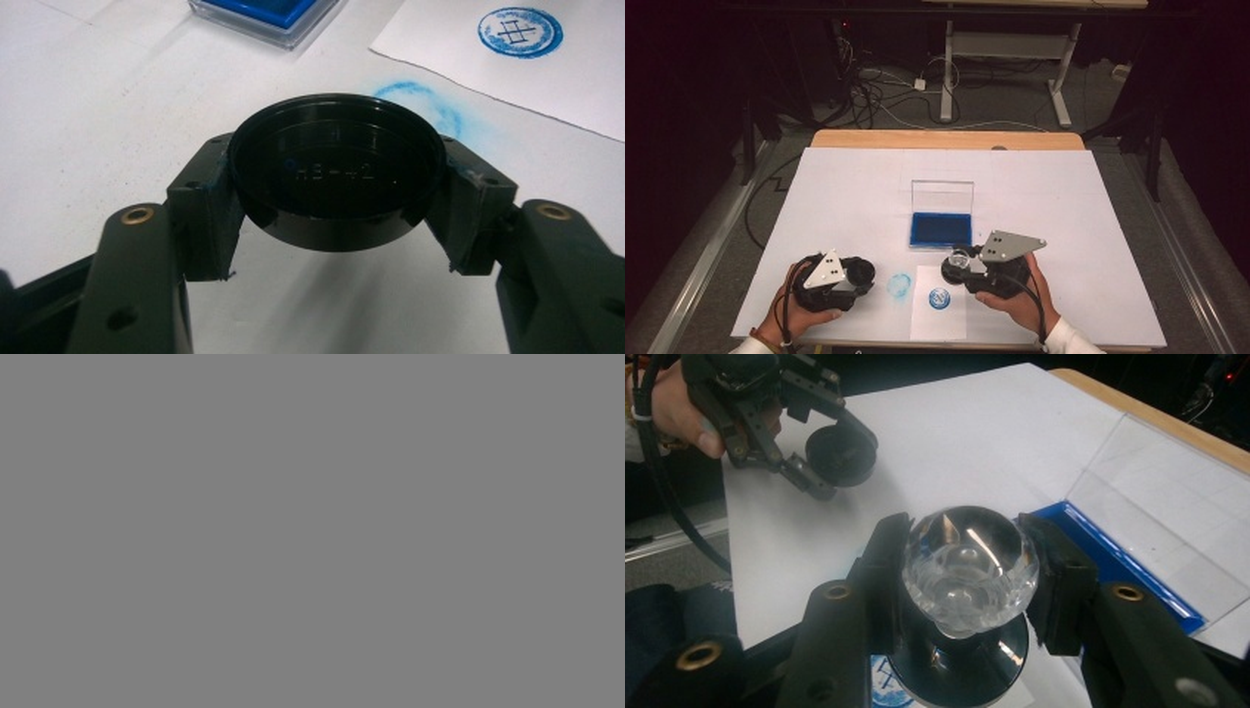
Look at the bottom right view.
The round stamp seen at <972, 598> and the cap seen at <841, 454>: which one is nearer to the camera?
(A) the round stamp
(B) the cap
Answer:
A
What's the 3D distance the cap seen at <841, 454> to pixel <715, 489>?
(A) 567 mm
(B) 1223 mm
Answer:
B
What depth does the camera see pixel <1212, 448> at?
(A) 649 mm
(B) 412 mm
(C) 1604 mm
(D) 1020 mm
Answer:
B
